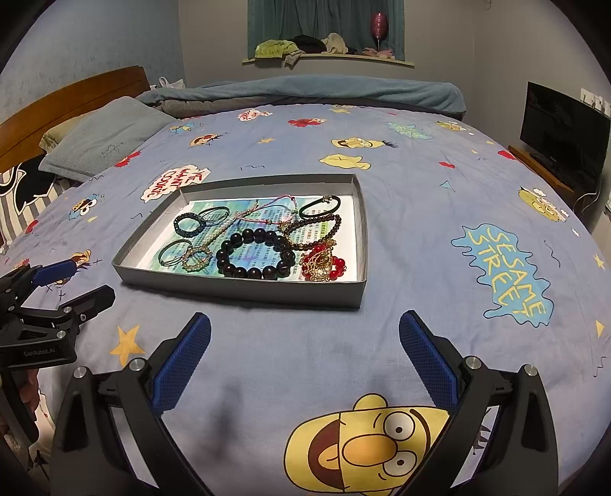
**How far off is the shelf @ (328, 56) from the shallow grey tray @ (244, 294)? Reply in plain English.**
I'd say 2333 millimeters.

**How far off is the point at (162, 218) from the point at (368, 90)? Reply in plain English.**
I'd say 1064 millimeters.

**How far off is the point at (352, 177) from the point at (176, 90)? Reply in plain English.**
I'd say 1351 millimeters.

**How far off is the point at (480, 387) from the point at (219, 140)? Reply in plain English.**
I'd say 761 millimeters.

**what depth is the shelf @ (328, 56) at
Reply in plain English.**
Looks like 1618 millimeters.

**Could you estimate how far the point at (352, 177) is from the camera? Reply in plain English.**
309 millimeters or so.

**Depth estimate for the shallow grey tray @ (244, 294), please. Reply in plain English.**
It's 199 millimeters away.

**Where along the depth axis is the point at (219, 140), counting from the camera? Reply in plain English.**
The camera is 630 millimeters from the point at (219, 140).

